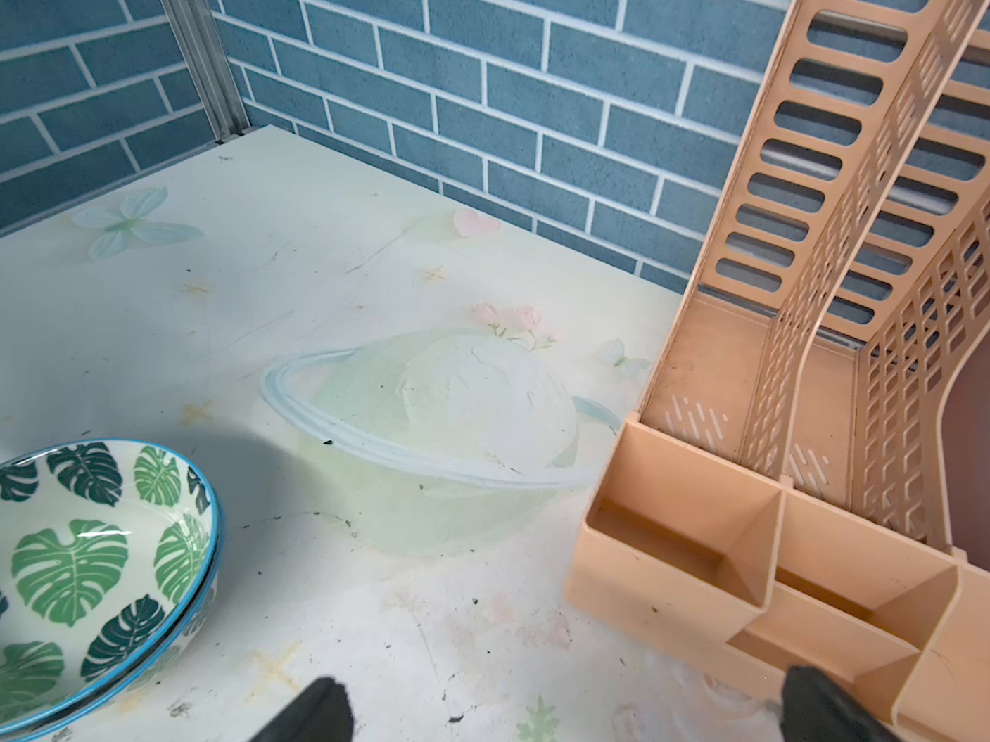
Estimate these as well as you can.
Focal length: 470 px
Q: How much further along its pointing direction must the tool tip go to reach the level of the leaf bowl @ column 28, row 593?
A: about 10.3 cm
Q: How much do the fingers need to go left or right to get in line with the leaf bowl @ column 28, row 593?
A: left: 25.2 cm
